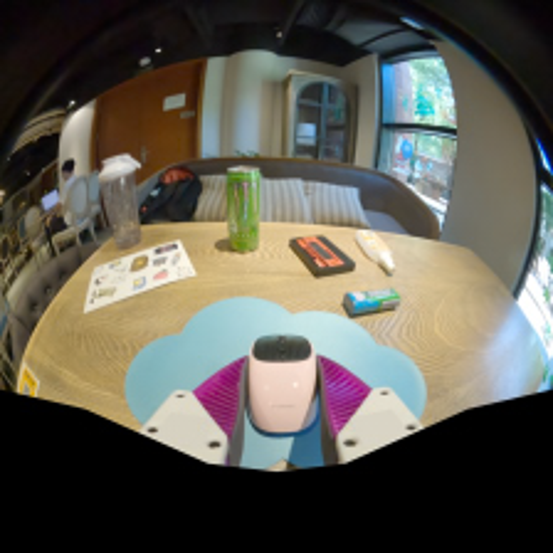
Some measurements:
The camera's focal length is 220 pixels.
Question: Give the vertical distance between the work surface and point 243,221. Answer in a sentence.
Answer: Measured up from the work surface, point 243,221 is at 61 mm.

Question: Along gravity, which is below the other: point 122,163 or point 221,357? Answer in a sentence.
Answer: The one that's lower is point 221,357.

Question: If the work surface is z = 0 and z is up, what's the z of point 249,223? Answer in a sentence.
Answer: Relative to the work surface, the height of point 249,223 is 56 mm.

